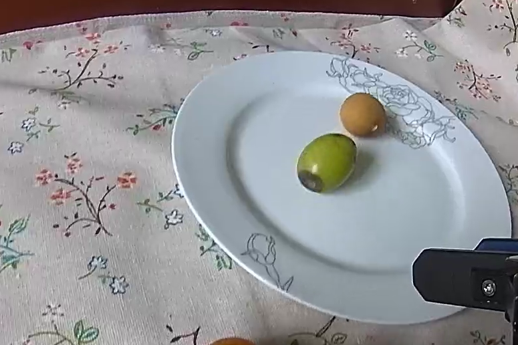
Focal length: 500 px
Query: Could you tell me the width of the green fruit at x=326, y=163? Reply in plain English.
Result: About 31 mm.
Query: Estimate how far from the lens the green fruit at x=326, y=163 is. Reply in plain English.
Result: Around 251 mm.
